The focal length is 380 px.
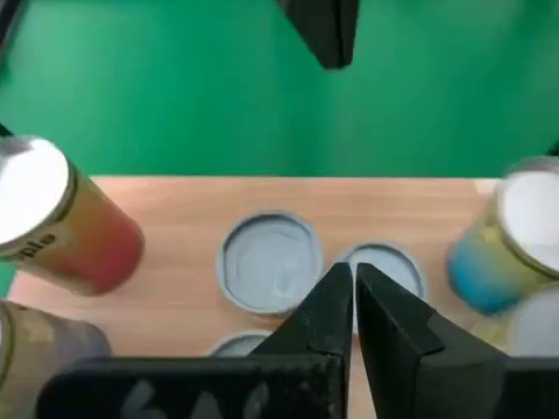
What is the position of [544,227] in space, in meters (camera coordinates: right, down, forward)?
(0.135, 0.009, 0.178)

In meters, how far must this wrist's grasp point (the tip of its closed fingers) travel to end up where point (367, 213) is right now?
0.192

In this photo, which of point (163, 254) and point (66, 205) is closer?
point (66, 205)

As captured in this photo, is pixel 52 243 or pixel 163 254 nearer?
pixel 52 243

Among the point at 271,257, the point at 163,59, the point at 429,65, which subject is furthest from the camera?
the point at 163,59

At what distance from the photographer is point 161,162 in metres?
0.390

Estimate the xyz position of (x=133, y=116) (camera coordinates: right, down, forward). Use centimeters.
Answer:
(-15.5, -9.9, 42.0)

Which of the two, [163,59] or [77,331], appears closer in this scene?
[77,331]

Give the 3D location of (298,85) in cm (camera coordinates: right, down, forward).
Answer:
(2.2, -13.8, 41.9)

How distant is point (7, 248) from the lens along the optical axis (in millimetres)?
205

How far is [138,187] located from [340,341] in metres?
0.296

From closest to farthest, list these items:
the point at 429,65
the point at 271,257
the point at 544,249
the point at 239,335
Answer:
the point at 544,249 → the point at 239,335 → the point at 271,257 → the point at 429,65

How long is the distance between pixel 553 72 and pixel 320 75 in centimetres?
26.4

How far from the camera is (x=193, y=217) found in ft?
1.011

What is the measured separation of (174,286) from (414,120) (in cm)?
28.2

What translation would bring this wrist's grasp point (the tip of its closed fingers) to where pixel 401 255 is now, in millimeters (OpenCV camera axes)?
(60, 11, 136)

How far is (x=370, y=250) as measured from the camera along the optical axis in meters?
0.252

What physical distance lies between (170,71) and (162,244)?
9.40 inches

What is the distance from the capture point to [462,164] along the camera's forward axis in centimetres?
35.3

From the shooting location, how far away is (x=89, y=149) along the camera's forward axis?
0.406m

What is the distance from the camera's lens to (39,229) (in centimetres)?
20.6

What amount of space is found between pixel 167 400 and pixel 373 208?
0.893 feet

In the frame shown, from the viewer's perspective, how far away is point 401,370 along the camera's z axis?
0.062 metres

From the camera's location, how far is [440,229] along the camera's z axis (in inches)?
11.04

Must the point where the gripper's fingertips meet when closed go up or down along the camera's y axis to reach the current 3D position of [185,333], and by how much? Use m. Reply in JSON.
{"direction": "down", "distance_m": 0.066}

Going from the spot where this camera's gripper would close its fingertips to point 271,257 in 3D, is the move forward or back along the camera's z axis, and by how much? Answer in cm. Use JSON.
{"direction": "forward", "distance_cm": 12.4}

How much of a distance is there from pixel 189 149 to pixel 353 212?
18.9 cm
